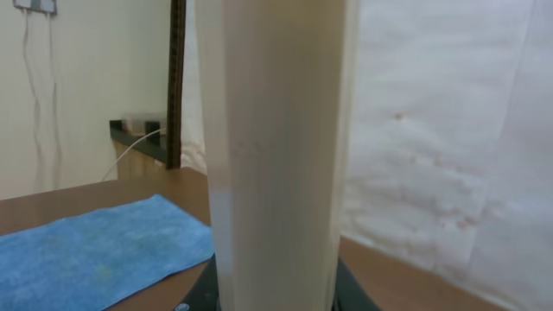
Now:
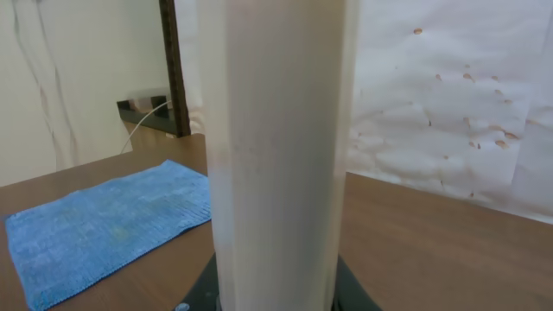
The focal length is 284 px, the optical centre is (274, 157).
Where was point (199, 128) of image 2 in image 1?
[189, 161]
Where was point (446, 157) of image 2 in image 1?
[415, 230]
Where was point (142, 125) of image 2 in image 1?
[133, 148]
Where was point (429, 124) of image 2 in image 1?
[402, 199]
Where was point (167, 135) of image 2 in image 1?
[156, 162]
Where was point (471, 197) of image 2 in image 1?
[434, 270]
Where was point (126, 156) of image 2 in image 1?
[114, 184]
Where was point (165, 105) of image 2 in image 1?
[158, 132]
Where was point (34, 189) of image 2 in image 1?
[19, 211]
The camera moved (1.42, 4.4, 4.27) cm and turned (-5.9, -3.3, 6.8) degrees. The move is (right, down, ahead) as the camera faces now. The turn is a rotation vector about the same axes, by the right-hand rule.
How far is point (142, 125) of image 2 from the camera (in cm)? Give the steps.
Same point in image 1: (133, 148)
Lens distortion: small
With the camera's turn undone = (133, 148) rotated by (5.9, 3.3, -6.8) degrees = (150, 135)
Disparity in y = 135 - 125 = 10 px
Pixels from centre = 135 - 157 = -22 px
Depth = (focal length · move down - pixels from centre · move ahead) / disparity = (284 · 4.4 - (-22) · 4.27) / 10 = (1249.6 - (-93.94)) / 10 = 1343.54 / 10 = 134.4 cm
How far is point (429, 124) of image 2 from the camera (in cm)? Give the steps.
Same point in image 1: (402, 199)
Lens distortion: small
With the camera's turn undone = (402, 199) rotated by (5.9, 3.3, -6.8) degrees = (424, 154)
Disparity in y = 154 - 124 = 30 px
Pixels from centre = 154 - 157 = -3 px
Depth = (focal length · move down - pixels from centre · move ahead) / disparity = (284 · 4.4 - (-3) · 4.27) / 30 = (1249.6 - (-12.81)) / 30 = 1262.41 / 30 = 42.1 cm
